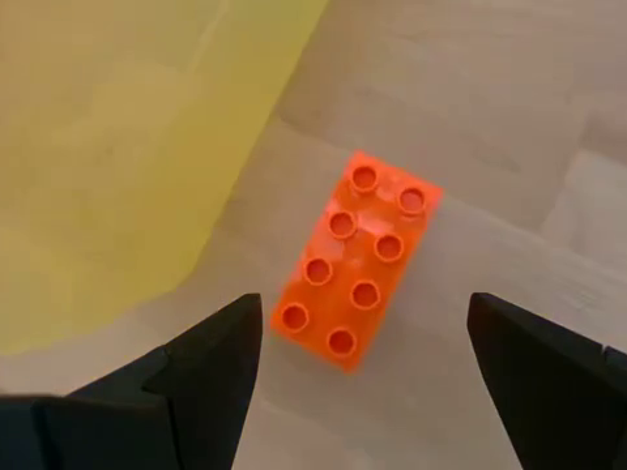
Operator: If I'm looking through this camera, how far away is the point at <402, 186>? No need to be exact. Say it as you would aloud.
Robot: One hundred twenty-five millimetres
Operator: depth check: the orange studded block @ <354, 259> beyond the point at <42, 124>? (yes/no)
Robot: No
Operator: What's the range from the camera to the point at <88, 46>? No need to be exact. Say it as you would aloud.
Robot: One hundred seventy-four millimetres
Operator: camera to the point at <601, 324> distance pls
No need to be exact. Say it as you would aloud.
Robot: One hundred thirty-four millimetres
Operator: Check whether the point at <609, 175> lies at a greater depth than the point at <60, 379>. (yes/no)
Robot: No
